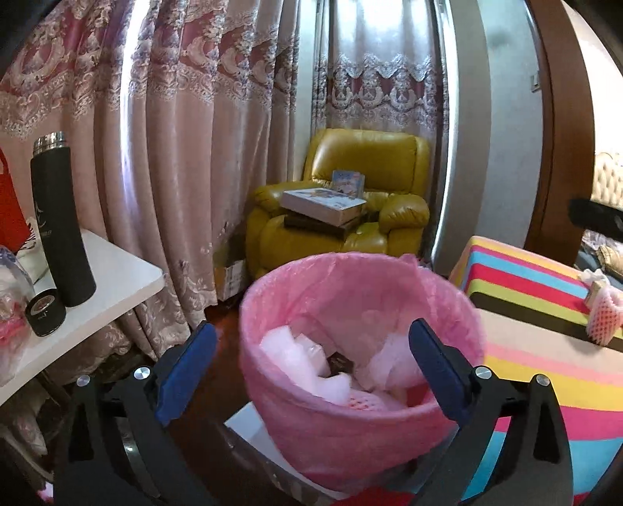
**Question:** Compared to the pink bag @ (x=362, y=428), how much farther from the lens is the white side table @ (x=117, y=280)?
(a) 2 inches
(b) 6 inches
(c) 1 inch
(d) 3 inches
**Answer:** b

**Question:** please estimate depth for the spot at (x=241, y=215)
(a) 29 inches
(b) 17 inches
(c) 52 inches
**Answer:** c

**Question:** I need to know which is nearer the camera, the spot at (x=378, y=60) or the spot at (x=287, y=402).
(a) the spot at (x=287, y=402)
(b) the spot at (x=378, y=60)
**Answer:** a

**Question:** How far apart, point to point, are the pink bag @ (x=362, y=428) and the white side table @ (x=117, y=280)?
(a) 21 inches
(b) 14 inches
**Answer:** b

**Question:** I'd like to know the distance between the spot at (x=287, y=402) and the spot at (x=378, y=60).
(a) 199 inches
(b) 81 inches
(c) 127 inches
**Answer:** b

**Question:** Out of the spot at (x=168, y=299) and the spot at (x=303, y=82), which one is the farther away?
(a) the spot at (x=168, y=299)
(b) the spot at (x=303, y=82)
**Answer:** b

**Question:** Q: distance between the spot at (x=241, y=215) and the spot at (x=264, y=55)?
(a) 184 inches
(b) 39 inches
(c) 18 inches
(d) 84 inches
**Answer:** b

